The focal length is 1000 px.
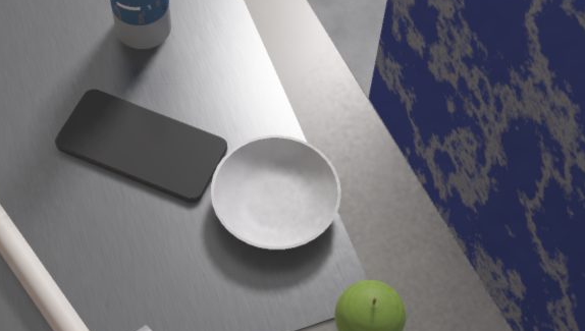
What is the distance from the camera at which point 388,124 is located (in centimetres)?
172.4

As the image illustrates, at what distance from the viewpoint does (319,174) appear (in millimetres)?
967

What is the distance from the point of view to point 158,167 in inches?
38.27

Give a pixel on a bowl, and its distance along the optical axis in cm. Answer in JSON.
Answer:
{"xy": [275, 191], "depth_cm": 96.8}

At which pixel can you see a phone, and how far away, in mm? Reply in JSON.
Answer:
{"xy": [142, 145], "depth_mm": 984}

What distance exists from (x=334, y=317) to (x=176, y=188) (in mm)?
203

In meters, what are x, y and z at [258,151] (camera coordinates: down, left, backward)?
(-0.014, 0.033, -0.974)

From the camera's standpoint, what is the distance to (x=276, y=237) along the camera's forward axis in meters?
0.94

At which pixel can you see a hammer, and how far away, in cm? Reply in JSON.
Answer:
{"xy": [38, 282], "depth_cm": 88.8}

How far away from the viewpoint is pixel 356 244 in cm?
95.1

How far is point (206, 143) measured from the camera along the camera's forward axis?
0.99 m

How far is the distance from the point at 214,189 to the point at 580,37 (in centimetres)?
44.7

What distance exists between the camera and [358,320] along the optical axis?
854mm

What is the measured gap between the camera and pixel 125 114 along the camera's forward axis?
100.1cm

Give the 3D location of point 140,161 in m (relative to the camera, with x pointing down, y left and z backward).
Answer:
(-0.004, 0.150, -0.975)
